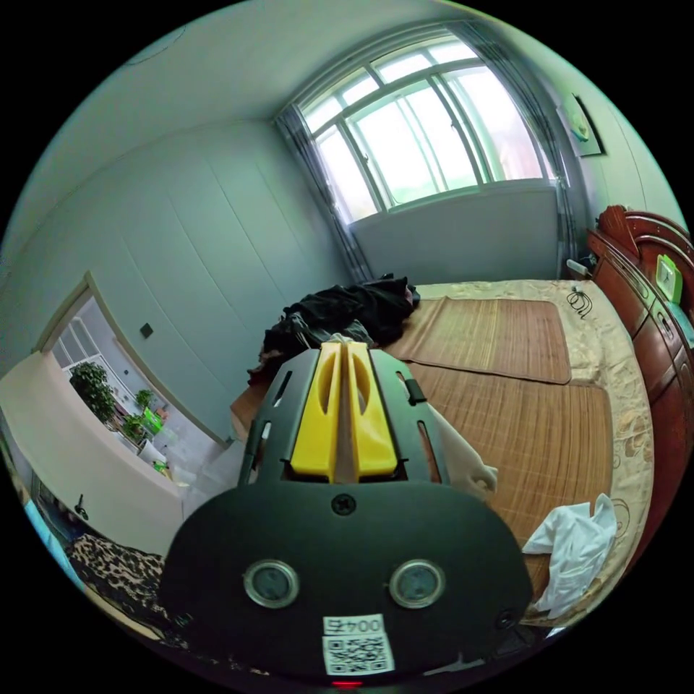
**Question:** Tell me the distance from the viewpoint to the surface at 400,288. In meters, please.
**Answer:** Depth: 1.256 m.

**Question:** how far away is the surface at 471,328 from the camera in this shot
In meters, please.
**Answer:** About 0.948 m.

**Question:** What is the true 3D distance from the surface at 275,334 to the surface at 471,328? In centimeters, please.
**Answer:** About 111.9 cm, straight-line.

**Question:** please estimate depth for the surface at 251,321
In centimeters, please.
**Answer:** I'd say 188.2 cm.

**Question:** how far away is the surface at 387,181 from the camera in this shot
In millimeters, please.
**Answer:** I'd estimate 1783 mm.

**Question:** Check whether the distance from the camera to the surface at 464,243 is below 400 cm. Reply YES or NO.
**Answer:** YES

